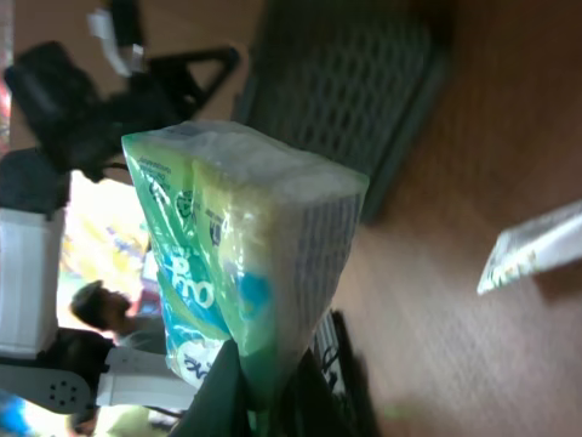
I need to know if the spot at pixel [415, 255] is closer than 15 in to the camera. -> Nope.
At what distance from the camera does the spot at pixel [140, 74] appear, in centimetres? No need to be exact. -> 36 cm.
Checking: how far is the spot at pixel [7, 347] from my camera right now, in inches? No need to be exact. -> 17 in.
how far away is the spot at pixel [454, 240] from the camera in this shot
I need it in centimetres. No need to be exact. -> 49 cm.
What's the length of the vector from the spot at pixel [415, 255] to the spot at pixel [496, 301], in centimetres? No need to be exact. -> 16 cm.
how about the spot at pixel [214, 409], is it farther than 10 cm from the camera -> Nope.
